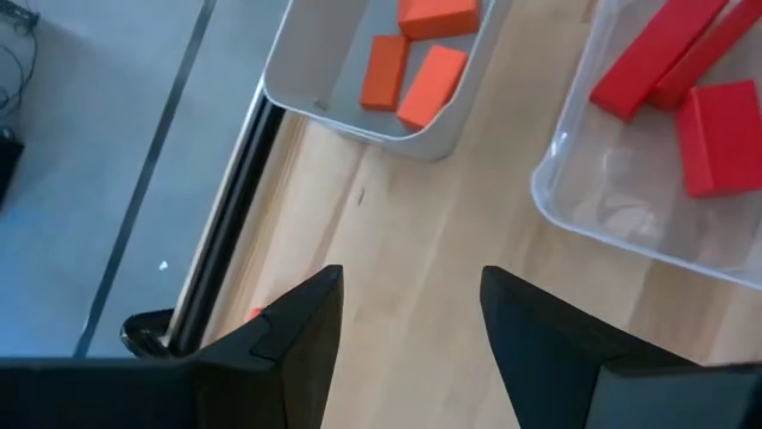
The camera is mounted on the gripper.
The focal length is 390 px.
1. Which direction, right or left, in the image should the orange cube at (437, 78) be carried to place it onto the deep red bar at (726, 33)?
Right
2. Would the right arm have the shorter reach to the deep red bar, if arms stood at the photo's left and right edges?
Yes
